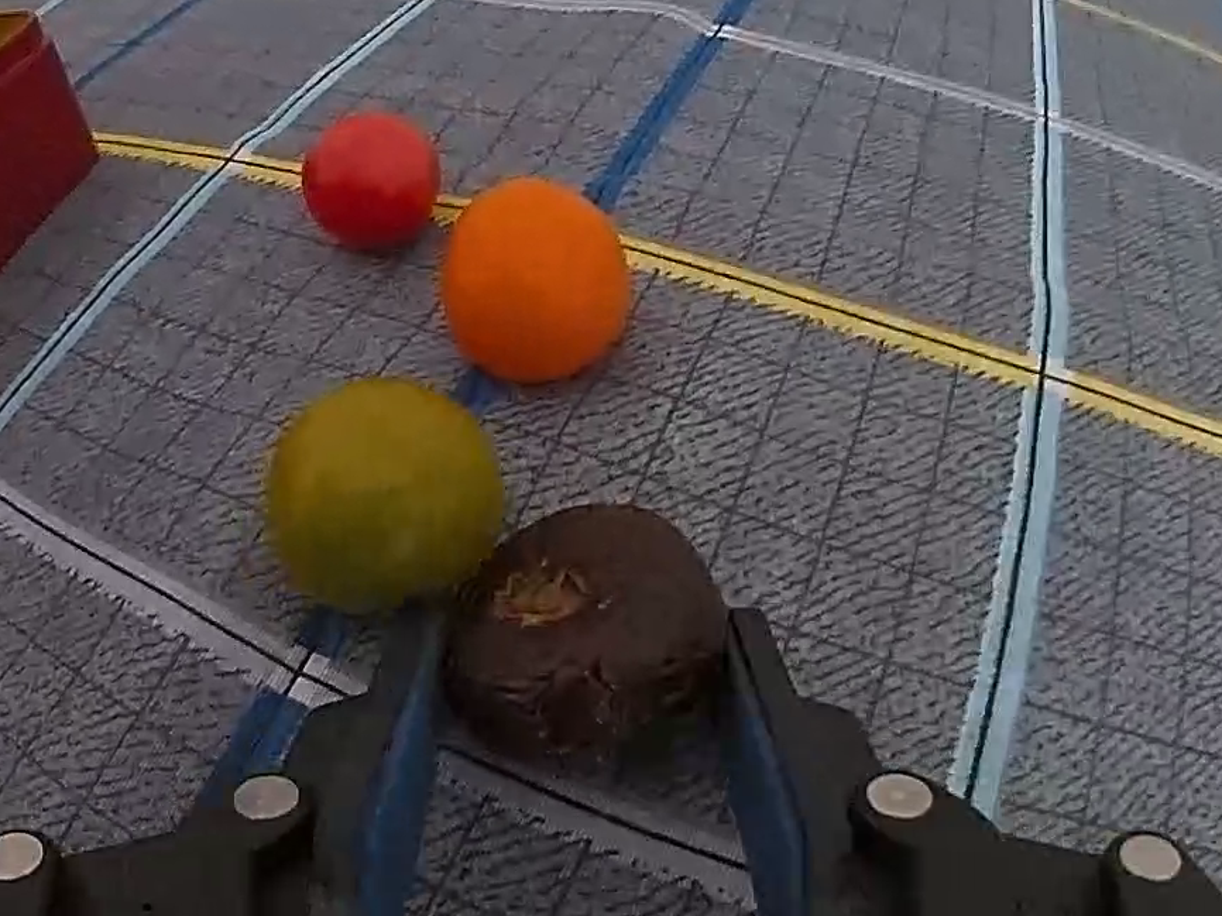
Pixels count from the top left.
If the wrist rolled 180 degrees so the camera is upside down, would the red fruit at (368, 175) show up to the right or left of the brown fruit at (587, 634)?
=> Right
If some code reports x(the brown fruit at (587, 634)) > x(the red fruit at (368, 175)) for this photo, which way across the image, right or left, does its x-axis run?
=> Right
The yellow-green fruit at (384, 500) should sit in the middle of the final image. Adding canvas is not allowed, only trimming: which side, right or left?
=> Right
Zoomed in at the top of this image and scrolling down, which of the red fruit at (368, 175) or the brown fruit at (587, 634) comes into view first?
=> The red fruit
